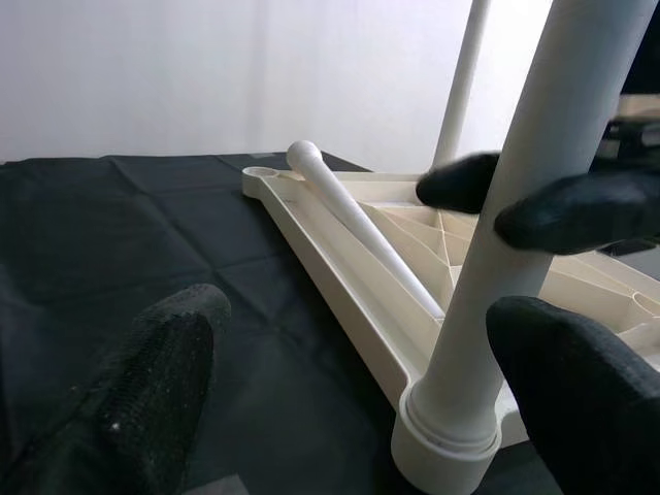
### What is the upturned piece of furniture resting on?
It is resting on a black, cloth-like surface.

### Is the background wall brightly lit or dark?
Brightly lit

### is the loose leg at (350, 217) closer than 10 in to the camera
No.

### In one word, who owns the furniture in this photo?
Unknown

